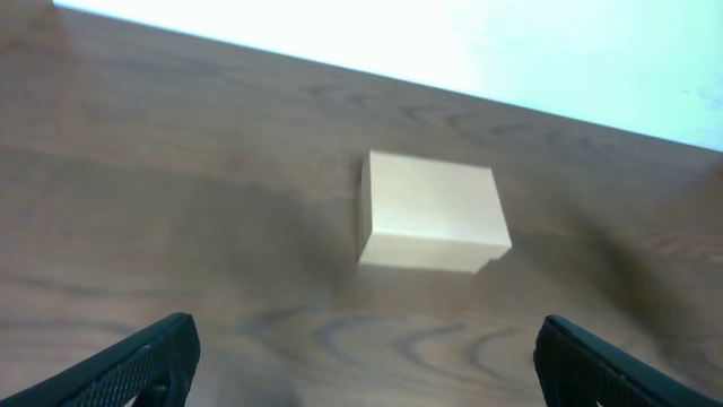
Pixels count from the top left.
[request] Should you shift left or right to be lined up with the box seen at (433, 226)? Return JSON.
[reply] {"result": "right"}
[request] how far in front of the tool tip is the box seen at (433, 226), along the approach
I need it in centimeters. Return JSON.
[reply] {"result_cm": 35.0}
